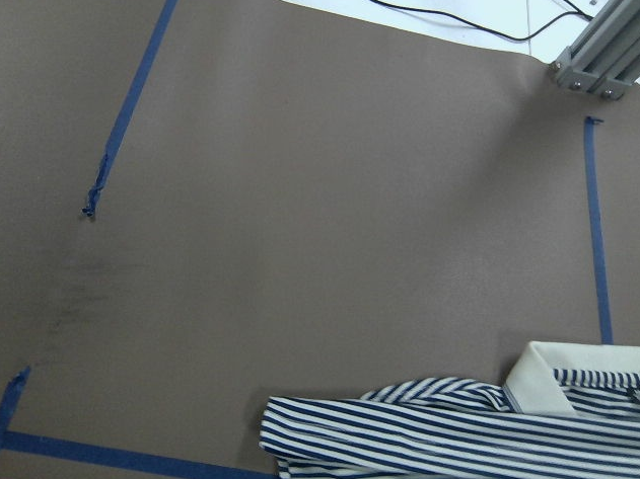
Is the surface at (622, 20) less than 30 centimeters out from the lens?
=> no
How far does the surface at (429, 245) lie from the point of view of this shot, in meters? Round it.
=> 0.37
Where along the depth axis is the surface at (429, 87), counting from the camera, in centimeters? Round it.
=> 43
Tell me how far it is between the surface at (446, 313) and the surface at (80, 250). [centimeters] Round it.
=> 26
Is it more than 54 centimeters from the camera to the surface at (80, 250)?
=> no
